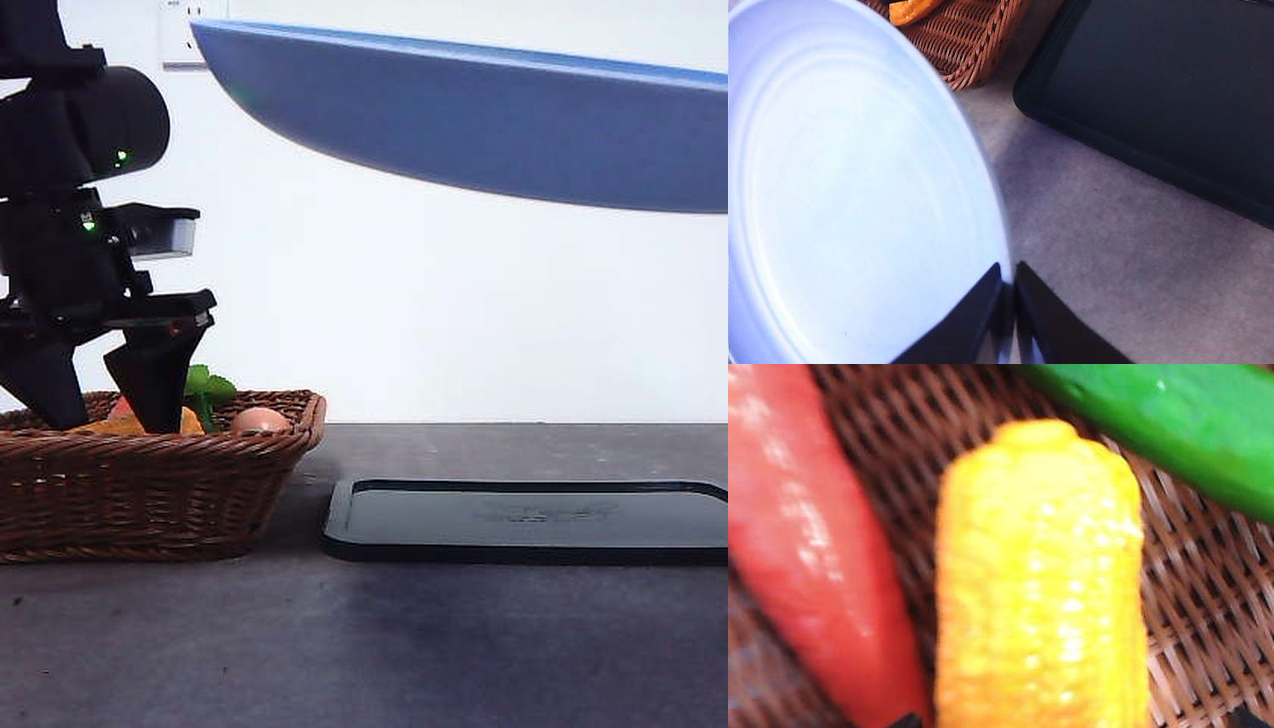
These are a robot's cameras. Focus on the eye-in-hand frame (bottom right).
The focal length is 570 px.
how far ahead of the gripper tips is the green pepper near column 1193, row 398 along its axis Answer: 0.037 metres
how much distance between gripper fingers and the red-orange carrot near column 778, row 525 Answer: 0.079 metres
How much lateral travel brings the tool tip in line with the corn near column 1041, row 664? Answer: Left: 0.008 metres
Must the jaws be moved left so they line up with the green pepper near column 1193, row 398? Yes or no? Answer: No
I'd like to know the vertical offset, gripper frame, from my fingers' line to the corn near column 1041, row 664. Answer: Up: 0.019 metres
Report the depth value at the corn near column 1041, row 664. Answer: 0.110 metres
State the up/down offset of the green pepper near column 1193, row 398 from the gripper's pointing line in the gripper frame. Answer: Up: 0.065 metres
